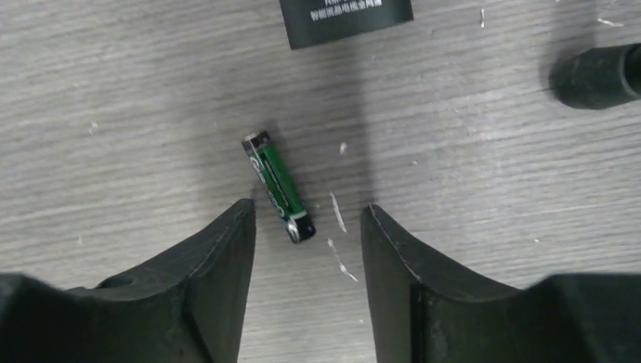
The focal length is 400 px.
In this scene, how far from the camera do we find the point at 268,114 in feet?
0.47

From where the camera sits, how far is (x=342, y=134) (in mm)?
144

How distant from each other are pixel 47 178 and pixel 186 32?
81 millimetres

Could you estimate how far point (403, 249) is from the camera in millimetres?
98

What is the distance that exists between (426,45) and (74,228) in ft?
0.50

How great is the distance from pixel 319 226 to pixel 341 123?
41 millimetres

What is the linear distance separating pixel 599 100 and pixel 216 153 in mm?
127

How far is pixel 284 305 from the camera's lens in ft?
0.55

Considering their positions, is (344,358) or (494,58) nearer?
(494,58)

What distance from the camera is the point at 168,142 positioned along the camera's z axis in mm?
149

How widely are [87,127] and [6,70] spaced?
0.116 feet

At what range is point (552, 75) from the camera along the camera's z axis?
13.5cm

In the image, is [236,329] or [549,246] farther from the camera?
[549,246]

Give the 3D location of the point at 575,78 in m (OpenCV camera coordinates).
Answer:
(0.079, -0.032, 0.123)

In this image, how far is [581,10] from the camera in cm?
12.9

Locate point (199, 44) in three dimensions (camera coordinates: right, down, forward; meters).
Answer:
(-0.042, -0.048, 0.138)

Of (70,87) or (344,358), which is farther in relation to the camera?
(344,358)

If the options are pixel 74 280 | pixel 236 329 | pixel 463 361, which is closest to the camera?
pixel 463 361

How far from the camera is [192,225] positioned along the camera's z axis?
158 millimetres

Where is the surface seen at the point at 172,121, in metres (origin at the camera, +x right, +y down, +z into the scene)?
(-0.055, -0.022, 0.146)

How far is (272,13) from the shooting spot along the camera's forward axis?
0.13m

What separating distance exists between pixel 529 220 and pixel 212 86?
0.13m

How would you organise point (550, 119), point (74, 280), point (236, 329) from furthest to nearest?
point (74, 280) > point (550, 119) > point (236, 329)
